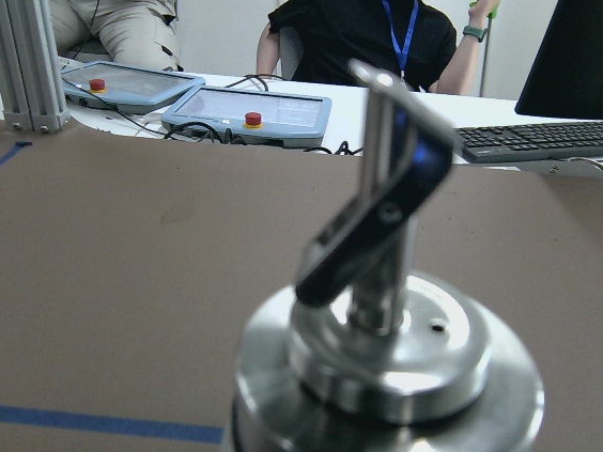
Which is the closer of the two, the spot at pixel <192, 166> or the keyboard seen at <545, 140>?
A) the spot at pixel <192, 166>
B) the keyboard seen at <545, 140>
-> A)
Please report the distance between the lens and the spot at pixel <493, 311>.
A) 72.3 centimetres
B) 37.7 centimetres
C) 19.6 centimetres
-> B)
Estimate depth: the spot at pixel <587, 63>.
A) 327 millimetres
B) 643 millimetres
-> B)
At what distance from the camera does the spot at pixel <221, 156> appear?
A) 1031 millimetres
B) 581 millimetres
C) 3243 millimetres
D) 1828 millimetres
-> B)
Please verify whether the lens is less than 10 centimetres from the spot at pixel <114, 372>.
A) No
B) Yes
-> A)
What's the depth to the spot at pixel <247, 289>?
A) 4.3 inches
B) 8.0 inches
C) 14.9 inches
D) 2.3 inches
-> C)
